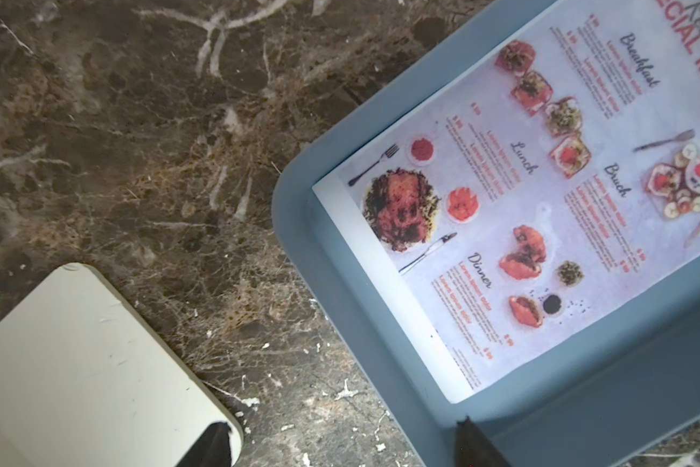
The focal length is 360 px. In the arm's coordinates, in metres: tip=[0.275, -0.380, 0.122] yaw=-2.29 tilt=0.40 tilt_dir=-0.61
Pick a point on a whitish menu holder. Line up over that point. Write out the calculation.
Whitish menu holder: pixel (50, 363)
Going straight down, the gripper lands at: (348, 318)
Offset right in the image: about -0.167 m
Offset up in the image: about -0.023 m
Image right, in the arm's axes = (cos(yaw), sin(yaw)) = (cos(-2.29), sin(-2.29)) = (-0.659, -0.752)
Image up, in the arm's axes = (-sin(yaw), cos(yaw)) = (0.752, -0.659)
Move = offset right * image right + offset up * image up = -0.167 * (-0.659, -0.752) + (-0.023) * (0.752, -0.659) = (0.093, 0.141) m
Goal = tip + move = (0.275, -0.380) + (0.093, 0.141) = (0.368, -0.239) m
Distance to move = sqrt(0.093^2 + 0.141^2) = 0.169 m
Already lined up (within 0.02 m)? 0.169 >= 0.02, so no
